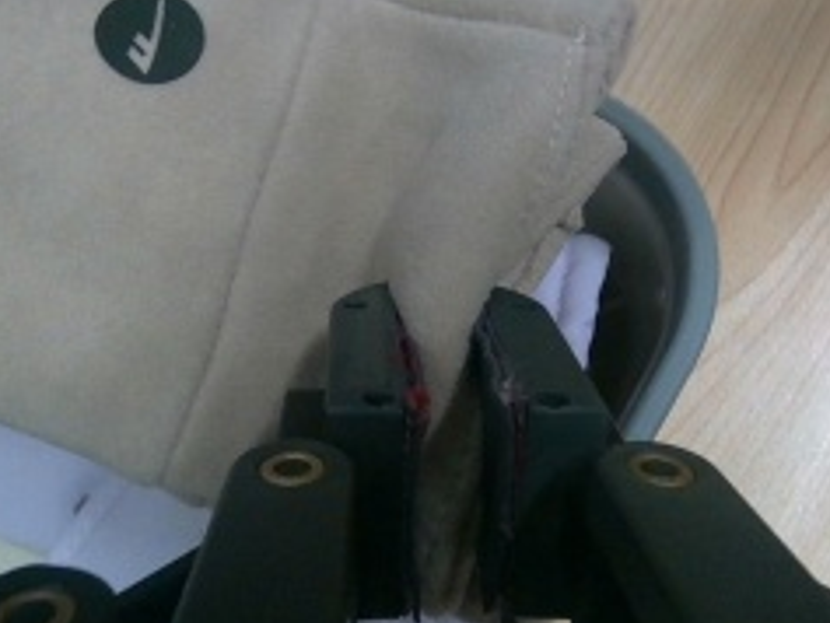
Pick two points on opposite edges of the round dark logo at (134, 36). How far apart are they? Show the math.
True size ≈ 2.0 cm
Edges: (96, 36), (204, 36)
Size in pixels = 204 − 96 = 108 px
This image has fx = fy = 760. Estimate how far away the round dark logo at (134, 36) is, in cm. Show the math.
Distance from the camera = focal length × true size ÷ size in pixels = 760 × 2.0 ÷ 108 = 14.1 cm
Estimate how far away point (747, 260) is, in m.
0.210
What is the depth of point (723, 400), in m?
0.201
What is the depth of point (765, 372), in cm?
20.1
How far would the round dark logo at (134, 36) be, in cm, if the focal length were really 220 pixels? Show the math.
Distance from the camera = focal length × true size ÷ size in pixels = 220 × 2.0 ÷ 108 = 4.1 cm
